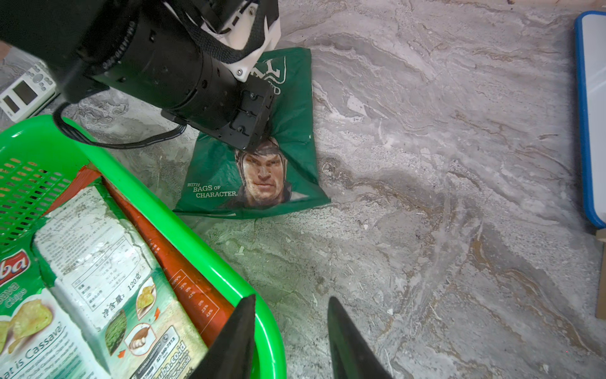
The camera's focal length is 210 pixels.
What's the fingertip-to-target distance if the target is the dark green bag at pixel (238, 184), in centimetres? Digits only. 19.3
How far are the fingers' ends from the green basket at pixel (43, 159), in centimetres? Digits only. 34.5
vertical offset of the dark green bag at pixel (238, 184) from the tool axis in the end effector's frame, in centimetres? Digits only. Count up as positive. -3.0
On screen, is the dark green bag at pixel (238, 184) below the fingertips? no
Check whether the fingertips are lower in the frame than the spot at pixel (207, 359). no
